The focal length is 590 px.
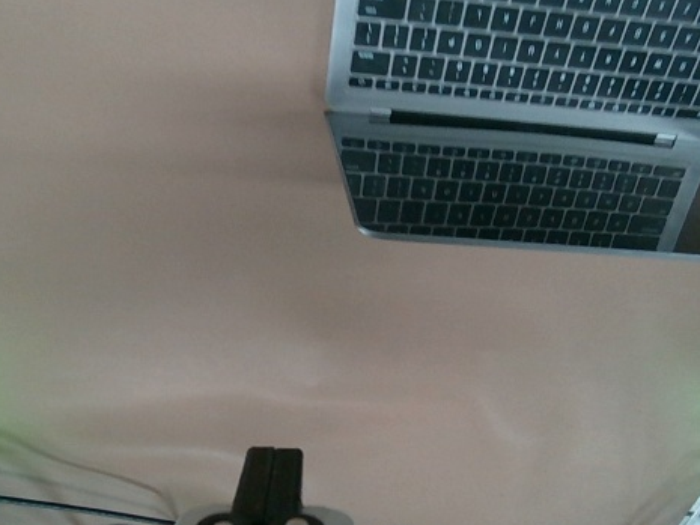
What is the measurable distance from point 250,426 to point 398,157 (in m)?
0.344

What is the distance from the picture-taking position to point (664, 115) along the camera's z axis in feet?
1.455

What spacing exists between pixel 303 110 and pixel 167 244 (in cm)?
15.2

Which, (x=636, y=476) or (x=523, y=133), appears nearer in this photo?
(x=523, y=133)

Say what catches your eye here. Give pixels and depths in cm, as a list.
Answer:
- laptop [547,30]: 40.0 cm

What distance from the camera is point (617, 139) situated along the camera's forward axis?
45.0cm

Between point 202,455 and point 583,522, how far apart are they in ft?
1.522

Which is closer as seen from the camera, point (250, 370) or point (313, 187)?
point (313, 187)

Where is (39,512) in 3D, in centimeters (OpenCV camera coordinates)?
(-33.9, 27.4, 61.2)

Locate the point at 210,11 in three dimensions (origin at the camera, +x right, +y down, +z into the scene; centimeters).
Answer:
(-9.1, -16.4, 37.3)

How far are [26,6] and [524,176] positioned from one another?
1.079 feet

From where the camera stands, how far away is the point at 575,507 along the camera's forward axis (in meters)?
0.696

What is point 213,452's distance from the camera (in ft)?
1.916

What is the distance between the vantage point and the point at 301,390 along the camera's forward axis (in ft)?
1.811

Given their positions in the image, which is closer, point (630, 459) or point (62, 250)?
point (62, 250)

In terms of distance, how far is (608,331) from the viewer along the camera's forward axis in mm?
555

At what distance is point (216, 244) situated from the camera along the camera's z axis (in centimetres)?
46.2

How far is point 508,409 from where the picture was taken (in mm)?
595
